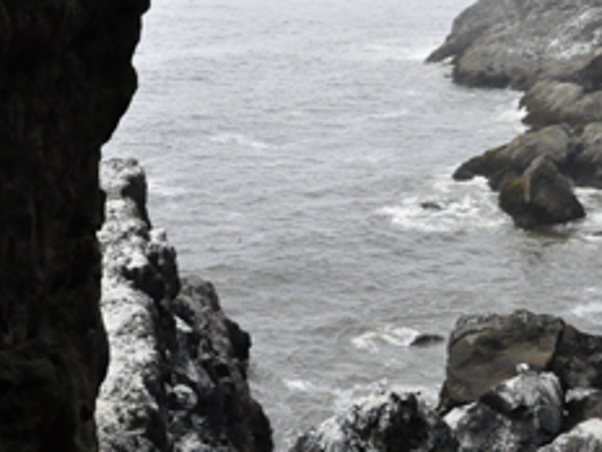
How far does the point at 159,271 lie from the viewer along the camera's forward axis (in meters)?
29.7

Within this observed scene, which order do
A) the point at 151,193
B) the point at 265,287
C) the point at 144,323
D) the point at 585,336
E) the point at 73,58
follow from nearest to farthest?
the point at 73,58 < the point at 144,323 < the point at 585,336 < the point at 265,287 < the point at 151,193

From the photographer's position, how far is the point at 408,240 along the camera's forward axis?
165ft

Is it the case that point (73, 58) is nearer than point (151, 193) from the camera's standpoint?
Yes

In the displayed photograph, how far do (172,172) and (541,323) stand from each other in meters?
32.3

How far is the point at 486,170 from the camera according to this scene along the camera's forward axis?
58149 millimetres

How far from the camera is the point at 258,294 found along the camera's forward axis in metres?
45.6

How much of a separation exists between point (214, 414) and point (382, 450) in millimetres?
6725

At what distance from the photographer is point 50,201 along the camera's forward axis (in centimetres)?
1476

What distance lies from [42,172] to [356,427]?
1026 cm

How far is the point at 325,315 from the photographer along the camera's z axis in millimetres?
42957

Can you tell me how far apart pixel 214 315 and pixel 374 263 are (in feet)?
42.5

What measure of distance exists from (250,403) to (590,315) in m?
14.1

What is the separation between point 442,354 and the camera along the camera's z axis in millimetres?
38881

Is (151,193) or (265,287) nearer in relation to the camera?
(265,287)

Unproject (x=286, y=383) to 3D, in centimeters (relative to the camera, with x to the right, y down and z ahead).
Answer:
(-39, 475, 3765)

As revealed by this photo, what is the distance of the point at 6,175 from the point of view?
531 inches

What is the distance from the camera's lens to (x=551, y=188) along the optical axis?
5051 centimetres

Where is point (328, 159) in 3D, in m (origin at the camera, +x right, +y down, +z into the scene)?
(1.47, -3.55, 64.87)

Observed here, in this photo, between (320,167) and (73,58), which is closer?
(73,58)

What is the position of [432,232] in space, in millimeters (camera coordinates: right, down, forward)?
(5539, 277, 51095)

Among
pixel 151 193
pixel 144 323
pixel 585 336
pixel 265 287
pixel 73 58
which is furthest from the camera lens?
pixel 151 193

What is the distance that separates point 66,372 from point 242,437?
1723 cm
